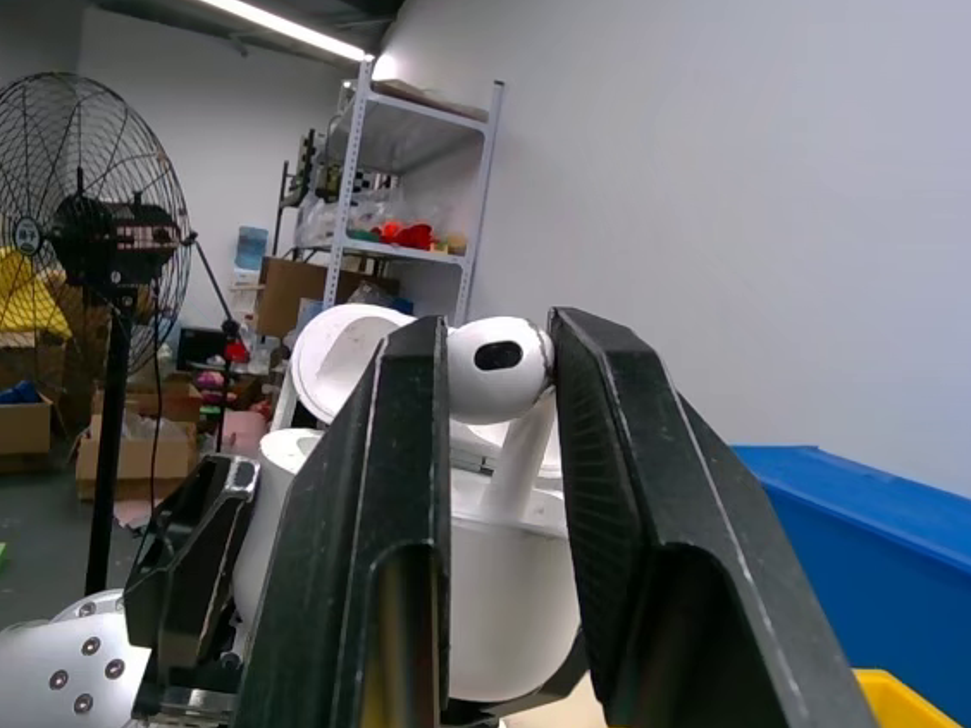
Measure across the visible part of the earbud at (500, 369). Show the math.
True size ~ 1.5 cm
Endpoints: (500, 317), (500, 420)
Size in pixels = 420 - 317 = 103 px
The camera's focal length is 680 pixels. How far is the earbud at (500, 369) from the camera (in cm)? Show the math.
Depth = focal length * true size / size in pixels = 680 * 1.5 / 103 = 9.9 cm
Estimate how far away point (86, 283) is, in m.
1.141
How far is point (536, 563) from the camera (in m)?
0.105
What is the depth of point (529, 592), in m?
0.105
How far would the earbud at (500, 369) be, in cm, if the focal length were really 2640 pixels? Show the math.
Depth = focal length * true size / size in pixels = 2640 * 1.5 / 103 = 38.4 cm
